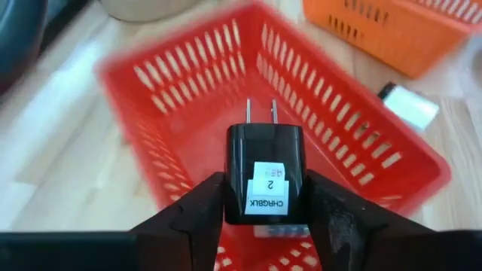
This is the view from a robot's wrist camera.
Give me the signed offset of the black charger plug from the camera along each of the axes x right, y down, z forward, in mm.

(9, 3, 94)

